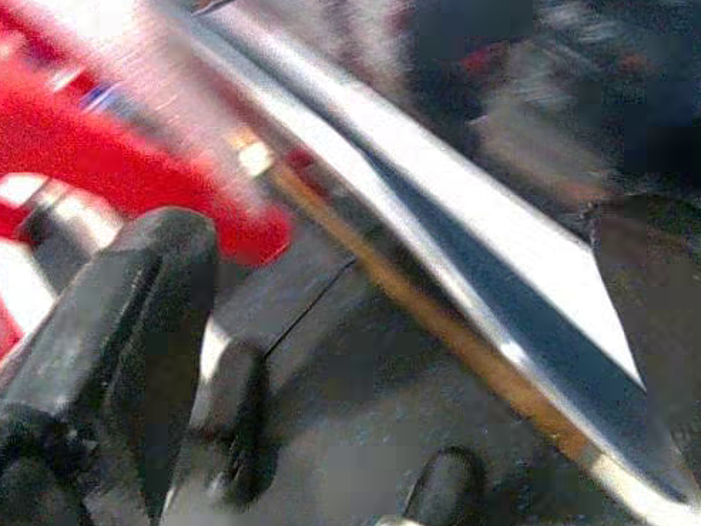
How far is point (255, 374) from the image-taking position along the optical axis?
0.70m

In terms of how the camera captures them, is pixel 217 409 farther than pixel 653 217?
Yes

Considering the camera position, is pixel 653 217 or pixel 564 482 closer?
pixel 653 217

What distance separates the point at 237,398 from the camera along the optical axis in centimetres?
67.9

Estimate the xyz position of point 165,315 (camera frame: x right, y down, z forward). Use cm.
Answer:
(-2.2, 0.6, 7.1)

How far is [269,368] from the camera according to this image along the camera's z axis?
715 mm

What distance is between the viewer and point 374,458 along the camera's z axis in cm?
64.1

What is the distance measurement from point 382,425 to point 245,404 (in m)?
0.16

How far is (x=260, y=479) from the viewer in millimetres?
676

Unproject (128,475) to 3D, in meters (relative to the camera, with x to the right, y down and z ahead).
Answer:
(-0.024, 0.023, 0.066)

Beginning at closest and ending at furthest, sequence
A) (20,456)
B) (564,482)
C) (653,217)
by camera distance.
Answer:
(20,456)
(653,217)
(564,482)

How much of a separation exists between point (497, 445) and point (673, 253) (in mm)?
575

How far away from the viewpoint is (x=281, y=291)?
742mm

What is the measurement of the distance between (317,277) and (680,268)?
2.155 ft

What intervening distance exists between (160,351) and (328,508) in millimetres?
625

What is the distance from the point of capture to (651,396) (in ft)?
0.29

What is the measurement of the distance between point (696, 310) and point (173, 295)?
0.07 metres

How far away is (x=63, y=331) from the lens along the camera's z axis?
0.06 meters

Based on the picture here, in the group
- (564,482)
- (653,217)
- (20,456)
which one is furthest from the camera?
(564,482)

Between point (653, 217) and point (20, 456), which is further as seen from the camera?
point (653, 217)

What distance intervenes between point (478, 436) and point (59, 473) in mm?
604

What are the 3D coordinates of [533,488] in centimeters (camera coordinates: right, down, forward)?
(18.5, 22.6, 58.4)

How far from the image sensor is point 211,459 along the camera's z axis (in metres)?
0.69
